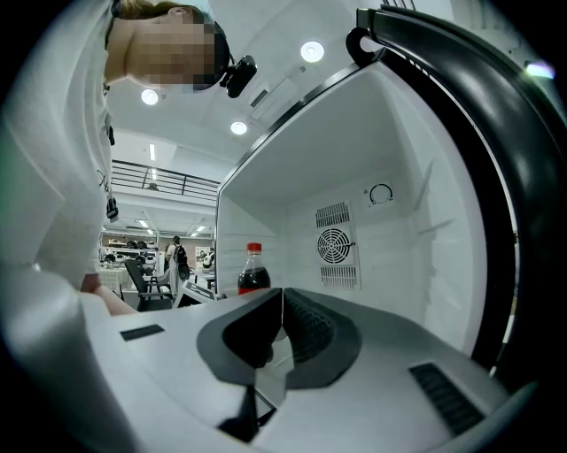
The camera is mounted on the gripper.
**What distance separates the spot at column 335, row 239 from the camera? (Unit: meters) A rough figure will do. Digits only.**
0.31

**Where in the image do you see a bottle, and how far from the camera (in meters)?**
column 254, row 270, 0.23 m

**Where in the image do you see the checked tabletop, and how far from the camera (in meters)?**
not found

